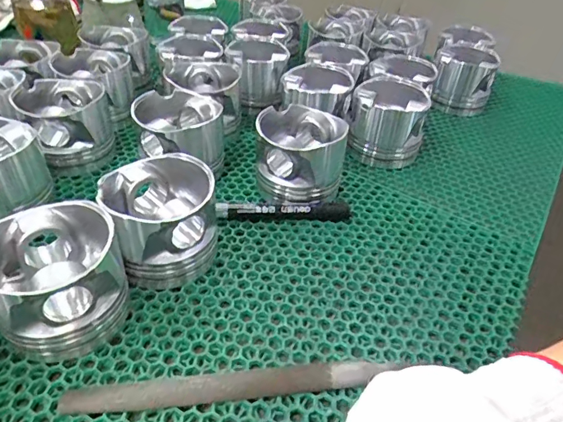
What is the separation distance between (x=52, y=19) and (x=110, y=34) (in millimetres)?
70

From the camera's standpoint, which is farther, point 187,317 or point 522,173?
point 522,173

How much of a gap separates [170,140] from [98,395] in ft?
0.75

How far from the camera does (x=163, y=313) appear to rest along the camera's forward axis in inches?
13.43

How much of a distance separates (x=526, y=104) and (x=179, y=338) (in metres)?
0.62

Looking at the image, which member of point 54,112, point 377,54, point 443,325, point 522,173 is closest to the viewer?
point 443,325

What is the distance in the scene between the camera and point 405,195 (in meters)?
0.48

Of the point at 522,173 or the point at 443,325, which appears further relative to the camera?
the point at 522,173

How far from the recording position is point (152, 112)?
0.45 metres

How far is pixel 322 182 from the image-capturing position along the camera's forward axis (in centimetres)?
44.1

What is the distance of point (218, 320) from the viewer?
339 millimetres

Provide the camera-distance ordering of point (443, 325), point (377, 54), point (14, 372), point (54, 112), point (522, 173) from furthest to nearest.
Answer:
point (377, 54), point (522, 173), point (54, 112), point (443, 325), point (14, 372)

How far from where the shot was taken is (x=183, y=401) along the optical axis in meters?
0.29

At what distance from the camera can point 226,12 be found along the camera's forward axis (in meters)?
0.89

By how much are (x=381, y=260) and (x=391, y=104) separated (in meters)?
0.22

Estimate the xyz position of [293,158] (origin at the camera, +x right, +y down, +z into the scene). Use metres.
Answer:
(0.011, -0.048, 0.408)

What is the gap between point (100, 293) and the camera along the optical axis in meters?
0.30

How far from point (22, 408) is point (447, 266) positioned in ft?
1.11

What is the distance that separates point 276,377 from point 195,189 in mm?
171

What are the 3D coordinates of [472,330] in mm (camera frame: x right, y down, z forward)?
(149, 93, 348)

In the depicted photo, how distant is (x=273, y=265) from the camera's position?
15.24 inches

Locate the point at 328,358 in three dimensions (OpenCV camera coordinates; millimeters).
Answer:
(34, 106, 321)

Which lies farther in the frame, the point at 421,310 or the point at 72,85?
the point at 72,85
